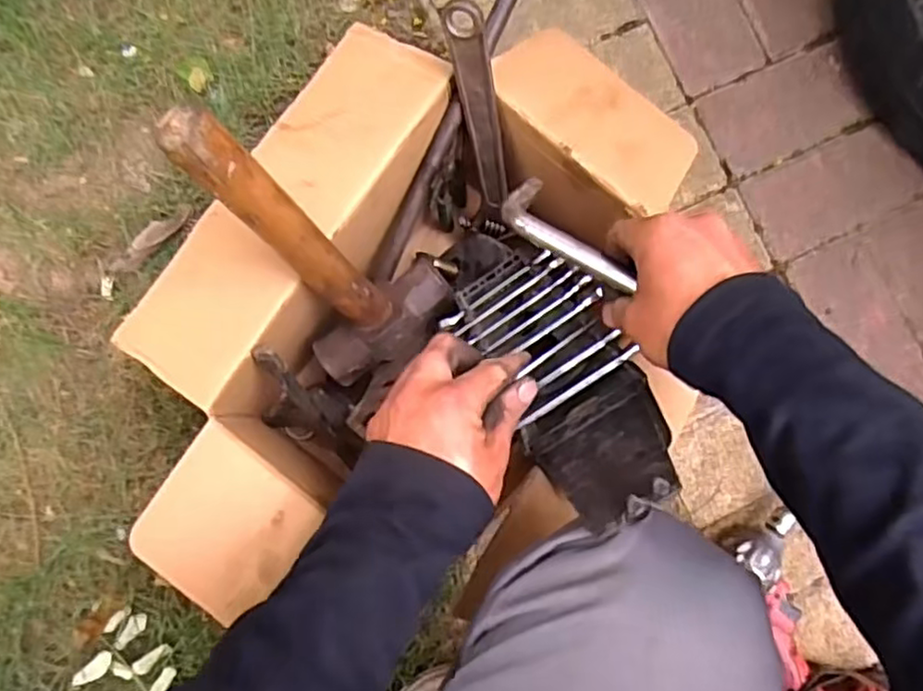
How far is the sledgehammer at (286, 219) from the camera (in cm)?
45.4
